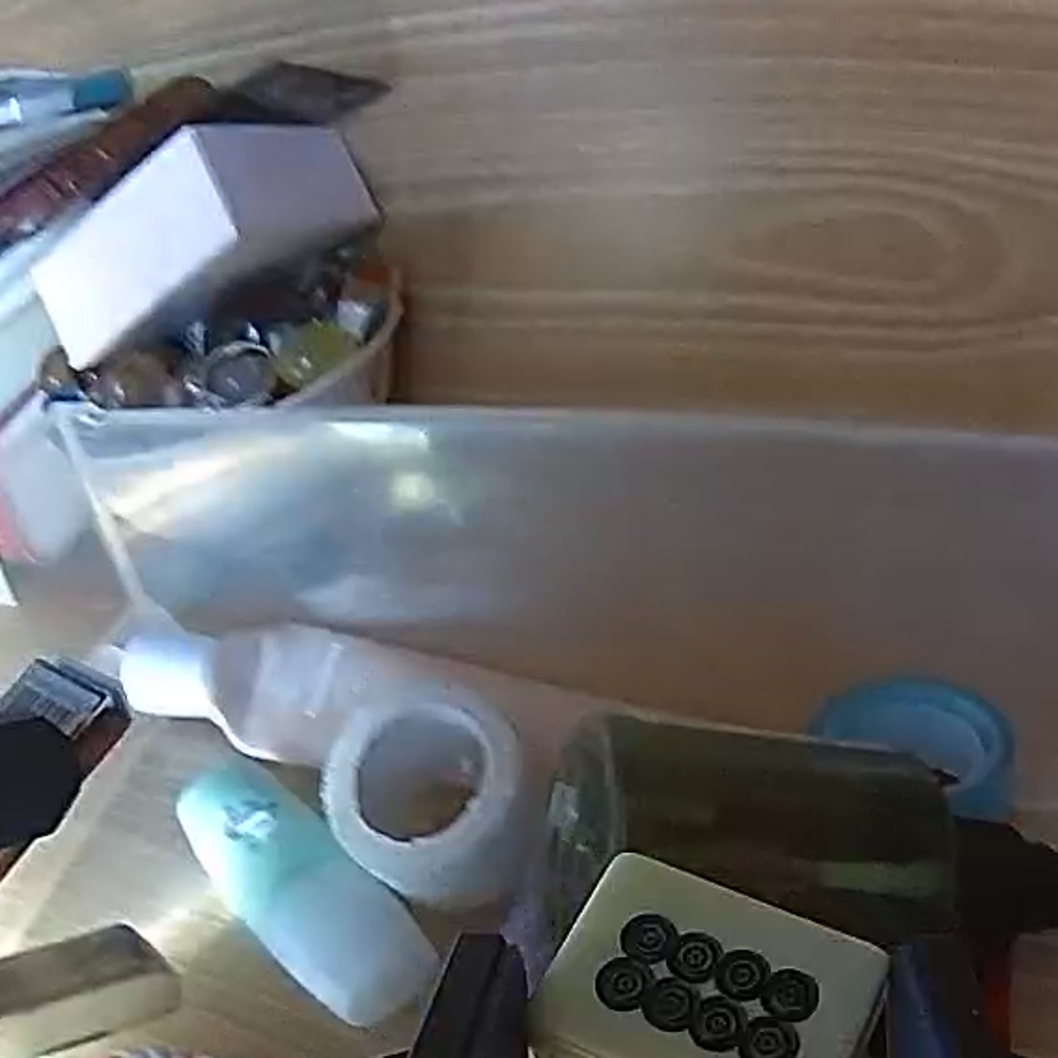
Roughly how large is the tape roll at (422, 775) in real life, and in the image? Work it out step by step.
Actual size: about 4.0 cm
Opposite edges: (404, 695), (451, 910)
Apparent size = sqrt((451 - 404)^2 + (910 - 695)^2) = 220 px
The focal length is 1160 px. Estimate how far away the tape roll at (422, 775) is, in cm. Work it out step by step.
Depth = focal length * actual size / apparent size = 1160 * 4.0 / 220 = 21.1 cm
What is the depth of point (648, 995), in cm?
11.9
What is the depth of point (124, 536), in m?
0.253
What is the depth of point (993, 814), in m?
0.204
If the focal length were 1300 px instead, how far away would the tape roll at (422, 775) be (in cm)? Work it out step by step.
Depth = focal length * actual size / apparent size = 1300 * 4.0 / 220 = 23.6 cm
